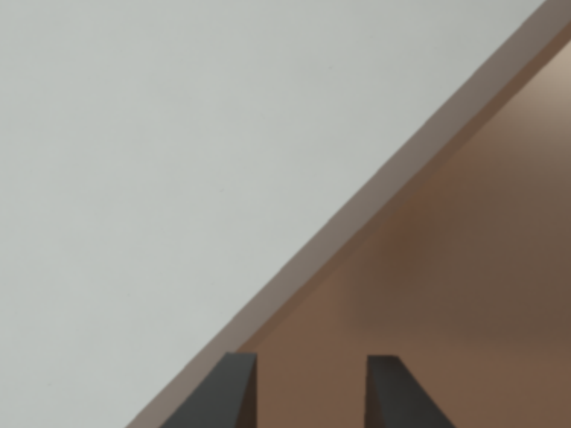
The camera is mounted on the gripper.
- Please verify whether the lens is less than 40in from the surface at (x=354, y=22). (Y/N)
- Y
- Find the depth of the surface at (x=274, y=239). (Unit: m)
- 0.927m.
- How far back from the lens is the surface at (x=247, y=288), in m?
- It's roughly 0.962m from the lens.
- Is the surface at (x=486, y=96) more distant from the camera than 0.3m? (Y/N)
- N
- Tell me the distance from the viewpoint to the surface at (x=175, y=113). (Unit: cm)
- Close to 88.0cm.
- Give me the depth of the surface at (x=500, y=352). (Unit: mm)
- About 141mm.
